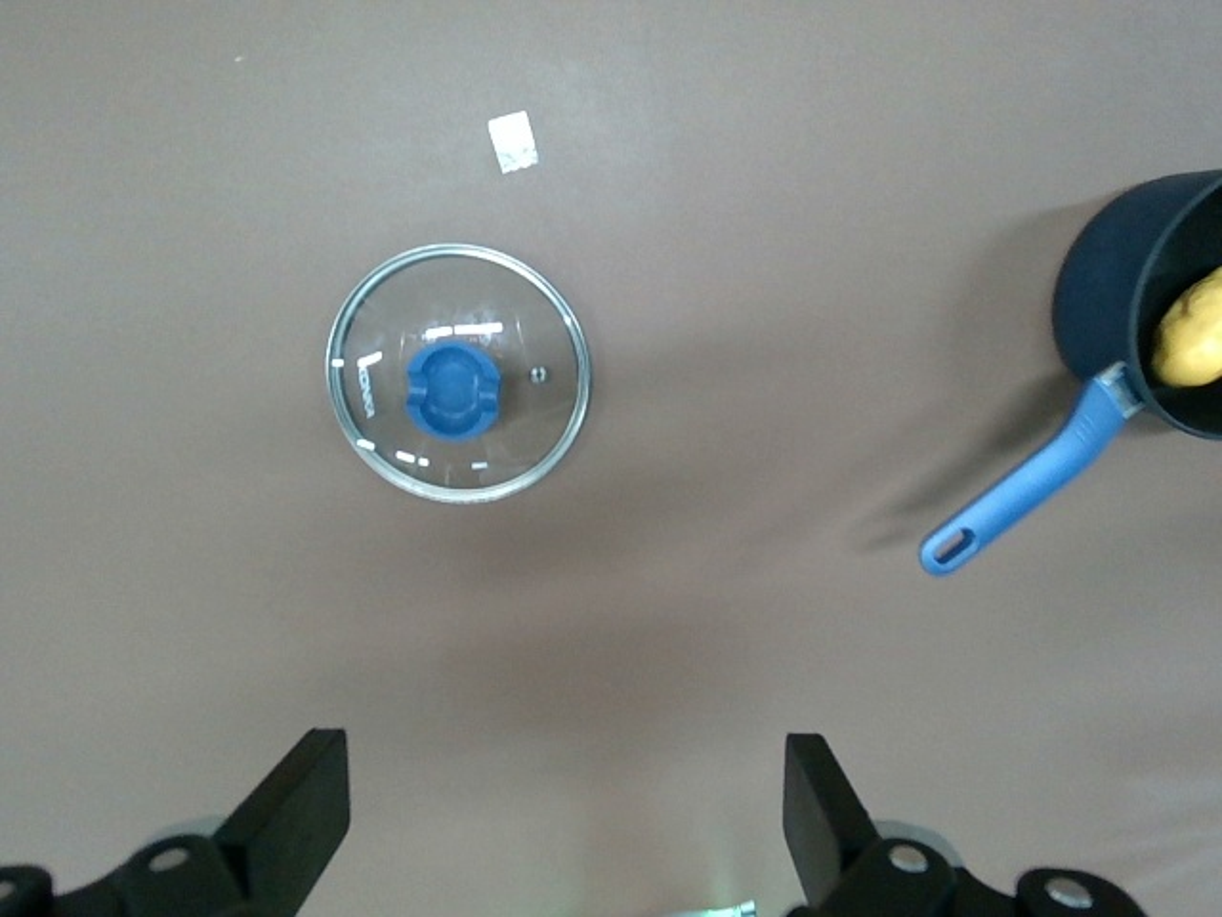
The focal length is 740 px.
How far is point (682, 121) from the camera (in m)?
0.457
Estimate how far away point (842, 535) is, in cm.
55.1
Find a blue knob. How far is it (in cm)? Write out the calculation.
Location: (451, 405)
Endpoints: (452, 342), (452, 440)
Size in pixels = 440 - 342 = 98 px
True size ≈ 5.9 cm
Depth = focal length × true size / size in pixels = 740 × 5.9 / 98 = 44.6 cm
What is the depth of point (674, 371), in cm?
50.3
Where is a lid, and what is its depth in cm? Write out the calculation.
Location: (455, 348)
Endpoints: (327, 373), (590, 373)
Size in pixels = 590 - 327 = 263 px
True size ≈ 17.1 cm
Depth = focal length × true size / size in pixels = 740 × 17.1 / 263 = 48.1 cm
